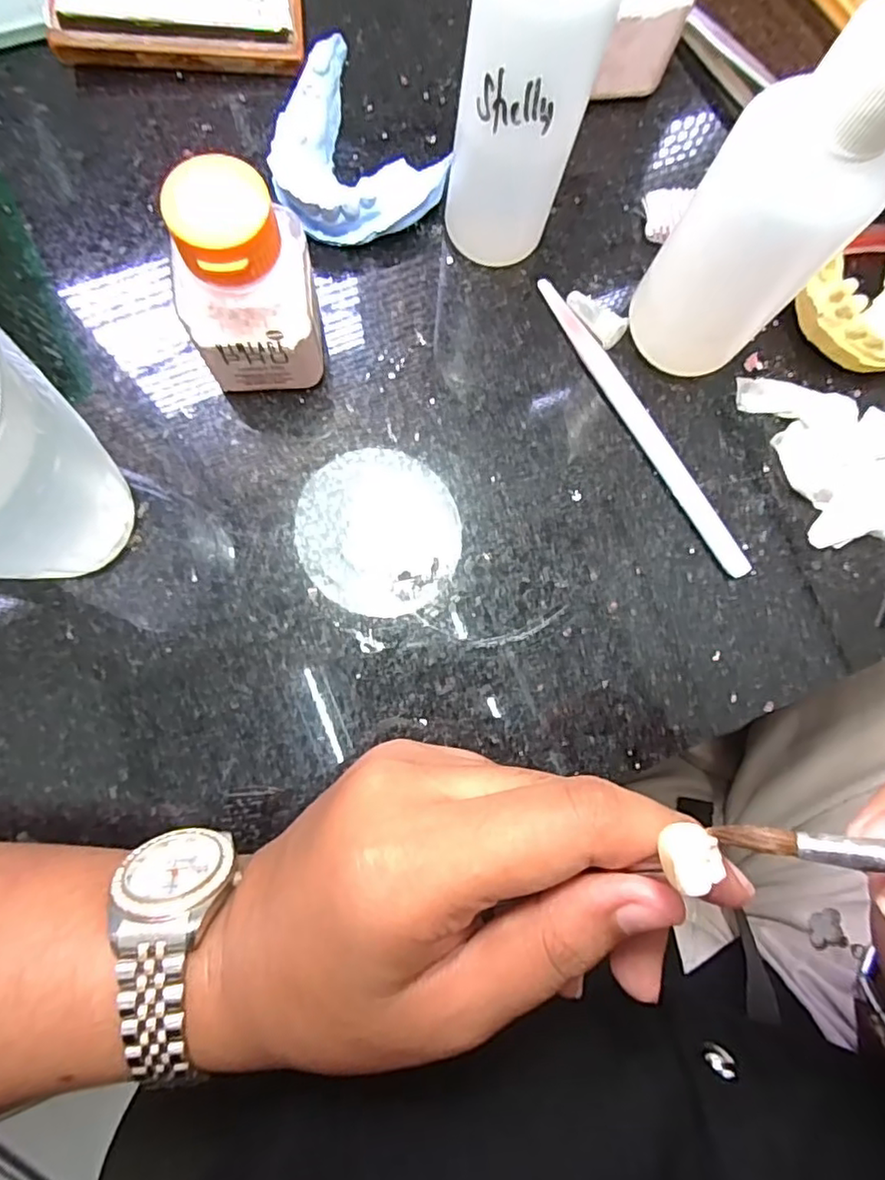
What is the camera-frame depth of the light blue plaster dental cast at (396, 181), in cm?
23.5
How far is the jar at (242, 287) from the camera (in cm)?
19.6
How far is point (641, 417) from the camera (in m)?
0.235
